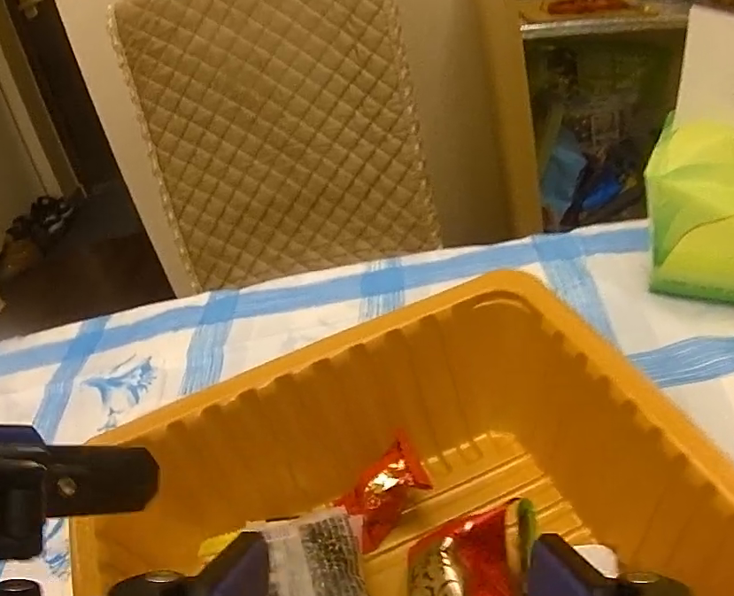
The segment joining the tray near (490, 325) and the seed packet near (317, 582) has a length of 13 cm.
The range from the camera to the seed packet near (317, 582) is 23 cm.
Taking depth into account, the spot at (137, 554) and the spot at (500, 471) are 16 cm apart.
The depth of the tray near (490, 325) is 29 cm.
Comparing the spot at (730, 327) and the spot at (265, 383), the smaller distance from the camera belongs to the spot at (265, 383).
When the spot at (156, 207) and the spot at (500, 471) are compared by distance to the camera, the closer is the spot at (500, 471).
The spot at (137, 554) lies at roughly 24 cm from the camera.
